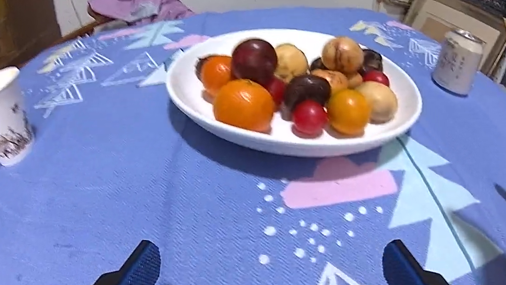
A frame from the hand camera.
Can you estimate how wide the red tomato at (309, 116) actually is, in cm? Answer in JSON. -> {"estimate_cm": 2.7}
Is it the white oval plate at (178, 77) or the red tomato at (309, 116) that's closer to the camera? Answer in JSON. -> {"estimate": "red tomato"}
i need the depth for the drink can at (461, 53)
Give it in cm. Answer in JSON. -> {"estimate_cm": 30.3}
how far the white oval plate at (178, 77) from the red tomato at (309, 116)
Give it in cm. Answer in JSON. -> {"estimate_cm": 13.9}
